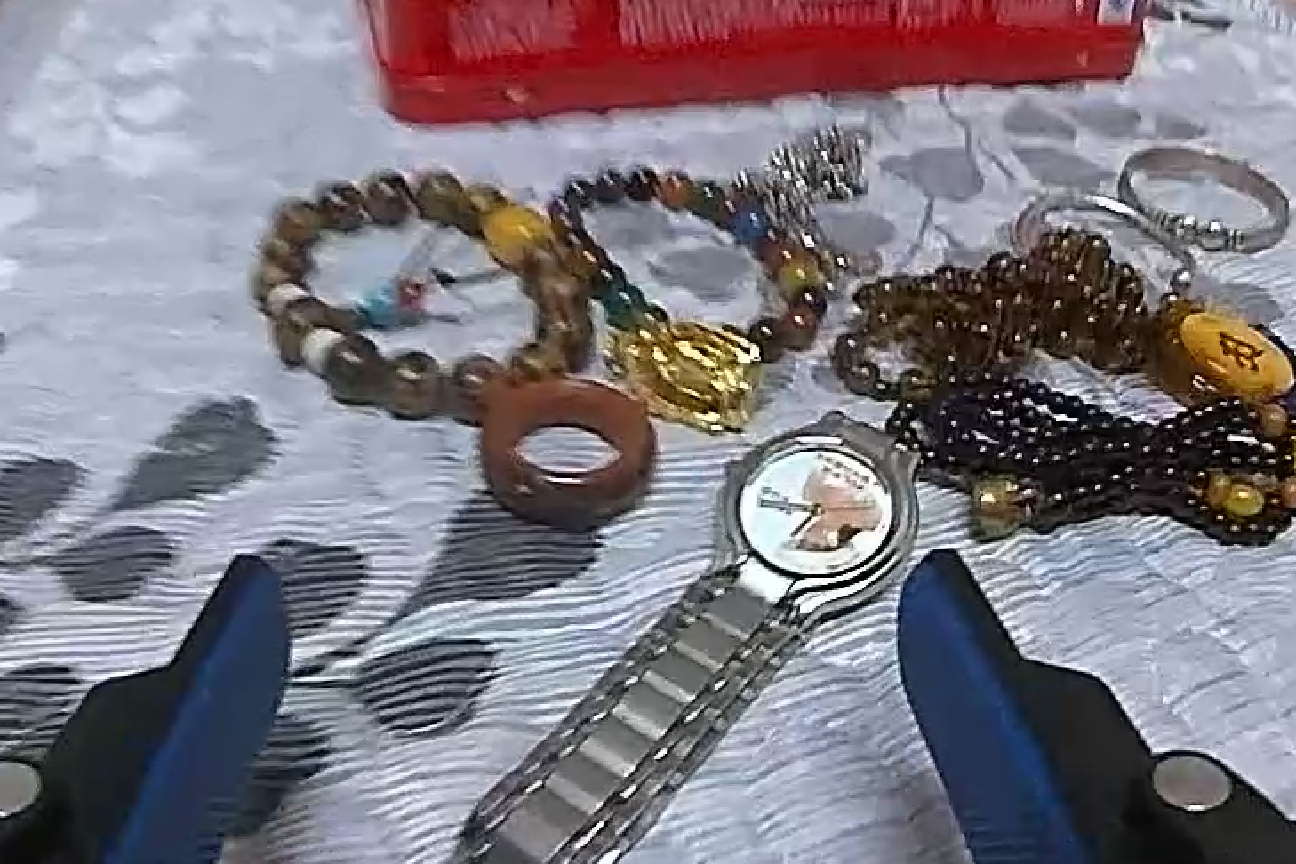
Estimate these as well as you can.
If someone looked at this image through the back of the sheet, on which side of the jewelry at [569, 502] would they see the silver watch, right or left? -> left
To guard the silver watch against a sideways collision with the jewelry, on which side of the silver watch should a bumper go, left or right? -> left
